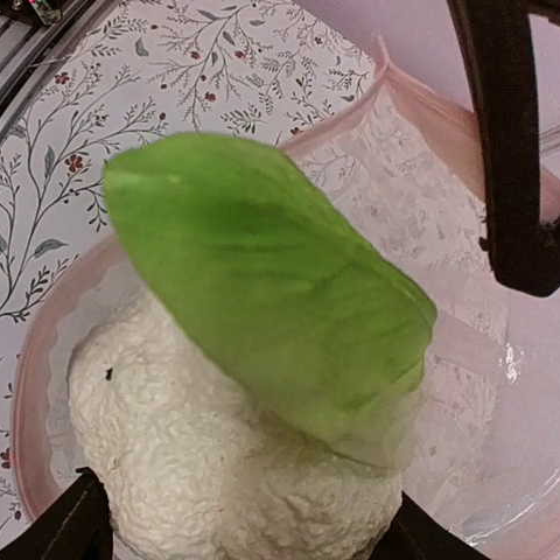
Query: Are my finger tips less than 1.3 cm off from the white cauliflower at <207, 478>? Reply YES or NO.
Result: NO
